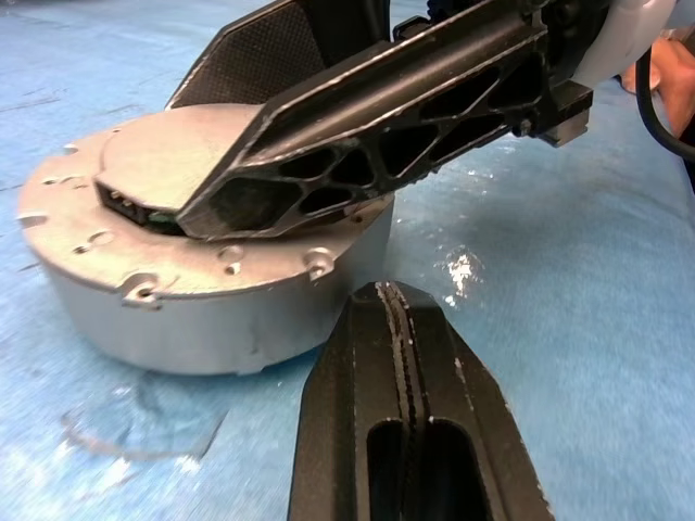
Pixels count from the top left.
nearest to cam (the spot at 95,190|the motor housing located at 218,304) = the motor housing located at 218,304
estimated depth of the spot at 501,248 = 15.2 cm
d_depth(the spot at 243,96, the spot at 241,454) = 3.5 cm
the spot at 58,160 depth value = 11.3 cm
which farther the spot at 175,452 vs the spot at 656,382 = the spot at 656,382
